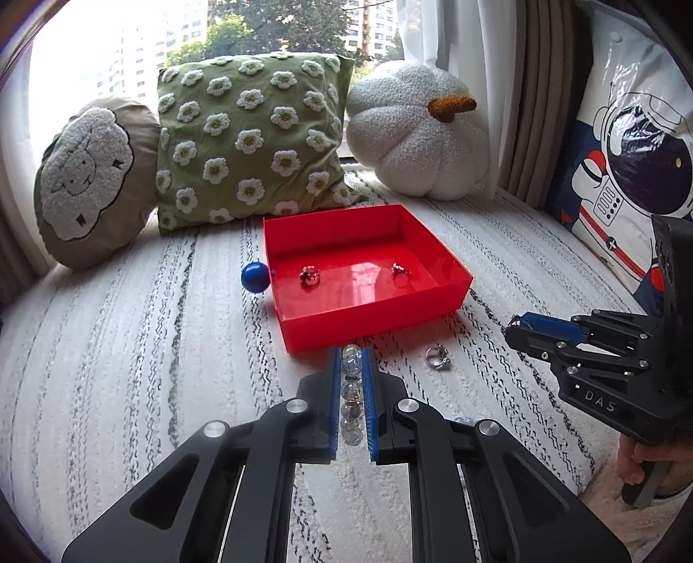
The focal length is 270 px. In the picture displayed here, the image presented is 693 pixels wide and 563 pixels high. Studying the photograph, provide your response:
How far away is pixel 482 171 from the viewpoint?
1.626 feet

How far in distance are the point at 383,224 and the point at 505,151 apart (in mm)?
521

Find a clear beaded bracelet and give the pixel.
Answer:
(351, 392)

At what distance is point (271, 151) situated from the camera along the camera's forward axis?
38.5 cm

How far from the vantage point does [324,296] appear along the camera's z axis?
309 mm

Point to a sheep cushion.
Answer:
[93,182]

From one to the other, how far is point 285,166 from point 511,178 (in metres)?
0.627

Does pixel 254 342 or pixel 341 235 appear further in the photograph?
pixel 341 235

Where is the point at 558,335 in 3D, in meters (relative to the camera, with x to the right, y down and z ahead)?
(0.158, 0.036, 0.150)

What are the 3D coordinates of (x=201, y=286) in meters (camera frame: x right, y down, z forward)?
(-0.192, -0.002, 0.319)

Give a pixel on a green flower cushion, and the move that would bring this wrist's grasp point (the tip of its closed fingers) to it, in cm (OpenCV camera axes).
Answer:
(256, 139), offset (-14.6, -27.8, 24.0)

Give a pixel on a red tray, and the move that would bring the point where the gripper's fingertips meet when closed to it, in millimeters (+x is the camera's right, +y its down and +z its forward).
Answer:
[381,323], offset (35, 0, 126)

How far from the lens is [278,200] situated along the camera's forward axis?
16.51 inches

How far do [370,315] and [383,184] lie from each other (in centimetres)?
43.9

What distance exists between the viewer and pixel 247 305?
0.297m

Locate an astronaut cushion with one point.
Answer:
(628, 173)

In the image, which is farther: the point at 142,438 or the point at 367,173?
the point at 367,173

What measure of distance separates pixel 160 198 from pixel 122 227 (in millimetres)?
94

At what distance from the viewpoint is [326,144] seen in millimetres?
422

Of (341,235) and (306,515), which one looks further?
(341,235)

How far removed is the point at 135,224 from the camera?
379mm

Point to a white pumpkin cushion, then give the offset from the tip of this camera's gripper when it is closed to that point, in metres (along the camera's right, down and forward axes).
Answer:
(416,134), offset (0.134, -0.324, 0.302)

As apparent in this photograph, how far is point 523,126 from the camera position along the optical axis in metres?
0.498
